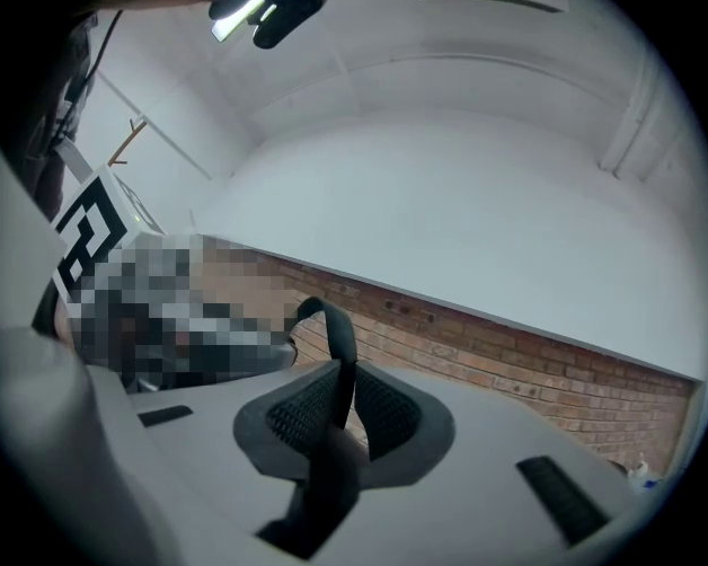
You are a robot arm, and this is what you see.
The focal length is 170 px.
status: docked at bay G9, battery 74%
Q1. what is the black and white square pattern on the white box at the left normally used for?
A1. visual tracking by cameras

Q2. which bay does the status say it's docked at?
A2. bay G9

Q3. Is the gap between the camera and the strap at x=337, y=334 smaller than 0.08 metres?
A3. No

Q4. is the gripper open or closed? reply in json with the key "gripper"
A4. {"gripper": "closed"}

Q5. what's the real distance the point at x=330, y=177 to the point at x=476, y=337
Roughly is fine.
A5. 1.21 metres

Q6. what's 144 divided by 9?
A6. 16

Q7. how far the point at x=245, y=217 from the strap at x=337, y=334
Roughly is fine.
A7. 1.56 metres

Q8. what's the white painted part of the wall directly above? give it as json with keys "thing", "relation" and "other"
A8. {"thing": "white painted wall", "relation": "above", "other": "exposed brick"}

